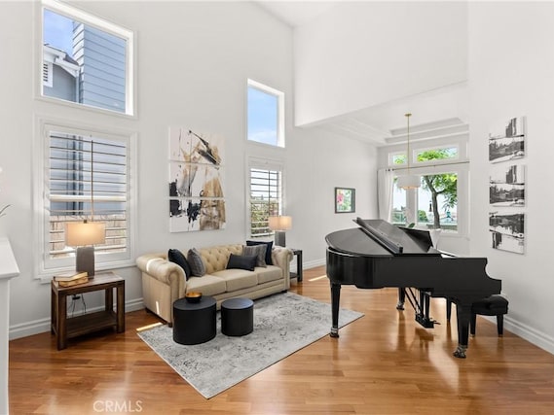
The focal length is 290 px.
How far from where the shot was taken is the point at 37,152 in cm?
300

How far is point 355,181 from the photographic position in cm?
790

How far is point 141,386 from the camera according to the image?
2179 mm

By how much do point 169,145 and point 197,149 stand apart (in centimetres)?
45

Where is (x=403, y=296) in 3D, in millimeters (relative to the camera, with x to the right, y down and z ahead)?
(1706, 1214, 3965)

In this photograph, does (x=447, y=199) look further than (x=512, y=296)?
Yes

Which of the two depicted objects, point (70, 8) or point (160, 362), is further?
point (70, 8)

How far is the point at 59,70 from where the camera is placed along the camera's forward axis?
330 centimetres

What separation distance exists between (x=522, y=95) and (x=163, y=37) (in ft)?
14.9

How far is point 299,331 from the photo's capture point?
3175mm

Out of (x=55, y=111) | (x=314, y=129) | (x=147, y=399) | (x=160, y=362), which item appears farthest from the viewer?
(x=314, y=129)

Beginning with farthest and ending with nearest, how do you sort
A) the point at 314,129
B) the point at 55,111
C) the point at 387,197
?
1. the point at 387,197
2. the point at 314,129
3. the point at 55,111

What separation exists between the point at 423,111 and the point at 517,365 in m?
5.30

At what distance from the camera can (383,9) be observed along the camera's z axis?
4.66 metres

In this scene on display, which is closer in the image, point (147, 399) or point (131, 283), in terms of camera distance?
point (147, 399)

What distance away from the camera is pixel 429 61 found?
417 centimetres

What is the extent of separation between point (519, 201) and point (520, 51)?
5.30 feet

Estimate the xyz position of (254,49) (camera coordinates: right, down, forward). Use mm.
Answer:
(-427, -2955, 5318)

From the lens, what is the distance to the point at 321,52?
553 cm

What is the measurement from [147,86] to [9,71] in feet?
4.80

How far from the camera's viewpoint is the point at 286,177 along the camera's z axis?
19.3 ft

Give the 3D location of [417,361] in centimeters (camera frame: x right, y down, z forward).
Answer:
(126, 139, 266)

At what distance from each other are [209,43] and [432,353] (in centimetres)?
516
